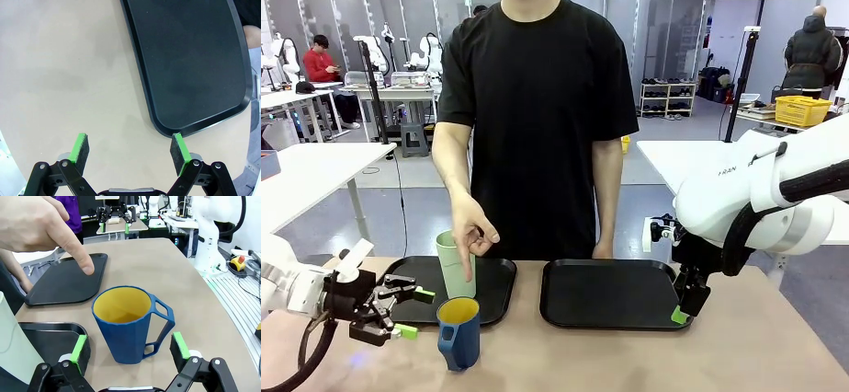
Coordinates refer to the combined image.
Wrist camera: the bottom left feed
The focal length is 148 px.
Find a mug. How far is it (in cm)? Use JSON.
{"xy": [129, 324], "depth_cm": 15.9}
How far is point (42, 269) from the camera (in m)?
2.92
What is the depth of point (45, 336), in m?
0.29
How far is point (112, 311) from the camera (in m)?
0.23
